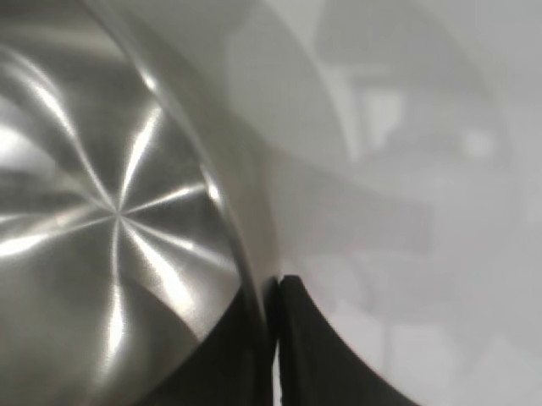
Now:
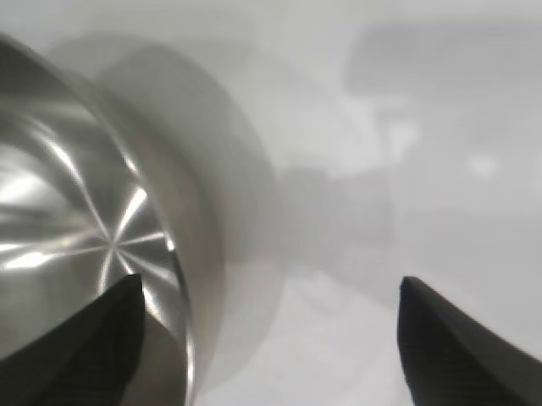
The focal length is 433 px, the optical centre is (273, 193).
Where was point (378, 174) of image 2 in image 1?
[439, 139]
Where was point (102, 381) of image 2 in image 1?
on the gripper
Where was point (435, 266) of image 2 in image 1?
[506, 254]
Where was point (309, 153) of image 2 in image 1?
[349, 110]
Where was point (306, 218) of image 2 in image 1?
[341, 192]
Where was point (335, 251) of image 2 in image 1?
[378, 233]
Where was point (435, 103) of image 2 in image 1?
out of view
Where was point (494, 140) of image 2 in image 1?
out of view
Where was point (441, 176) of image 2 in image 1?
[525, 143]
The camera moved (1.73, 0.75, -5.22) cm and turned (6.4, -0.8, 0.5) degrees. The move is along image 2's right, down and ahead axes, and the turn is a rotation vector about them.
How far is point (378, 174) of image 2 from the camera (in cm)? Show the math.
Match in image 1: (439, 139)
Lens distortion: small
Corrected for the turn = (439, 139) rotated by (-6.4, 0.8, -0.5) degrees = (444, 186)
Disparity in x = 444 − 378 = 66 px
Pixels from centre = 444 − 273 = 171 px
Depth = (focal length × move right − pixels from centre × move ahead) / disparity = (433 × 1.73 − 171 × (-5.22)) / 66 = (749.09 − (-892.62)) / 66 = 1641.71 / 66 = 24.9 cm
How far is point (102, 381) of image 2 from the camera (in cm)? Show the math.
Match in image 1: it moves with the camera, so can't triangulate
Estimated depth ≈ 8.6 cm
